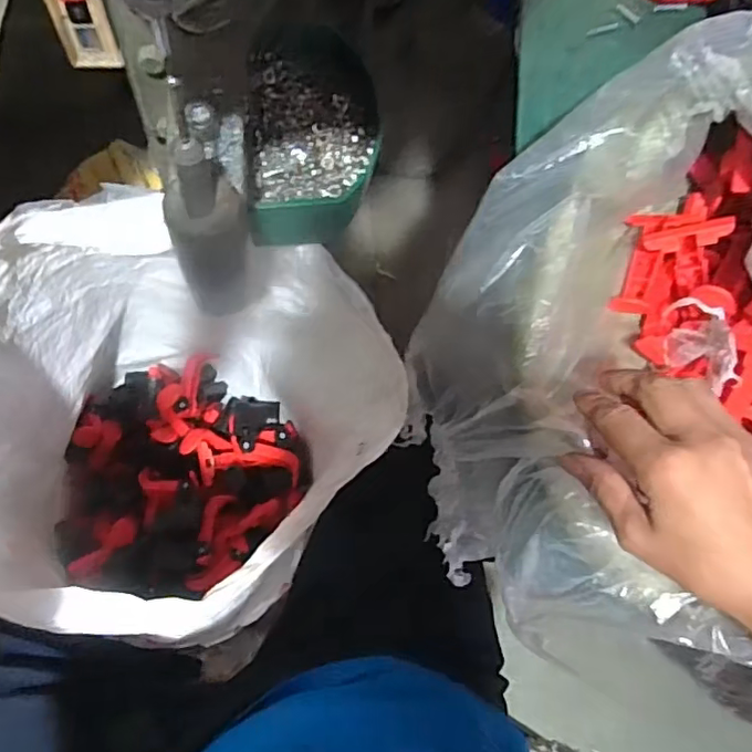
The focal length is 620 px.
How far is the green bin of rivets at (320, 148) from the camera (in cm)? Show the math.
Edges: (312, 26), (312, 244)
Actual size ≈ 15.3 cm
Apparent size = 244 - 26 = 218 px
Depth = focal length × actual size / apparent size = 620 × 15.3 / 218 = 43.5 cm
